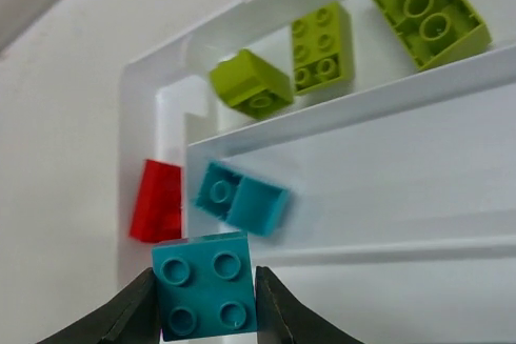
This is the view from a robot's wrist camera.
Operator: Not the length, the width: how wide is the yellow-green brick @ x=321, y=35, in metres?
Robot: 0.034 m
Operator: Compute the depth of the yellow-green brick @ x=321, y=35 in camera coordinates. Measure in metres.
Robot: 0.233 m
